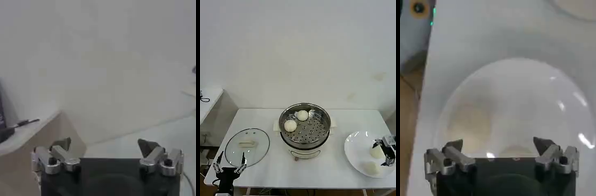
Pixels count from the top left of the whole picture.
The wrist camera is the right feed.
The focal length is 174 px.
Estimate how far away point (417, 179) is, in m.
0.321
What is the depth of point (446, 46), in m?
0.326
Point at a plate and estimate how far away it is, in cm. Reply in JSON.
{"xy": [516, 107], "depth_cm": 34.1}
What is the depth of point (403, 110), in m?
1.019
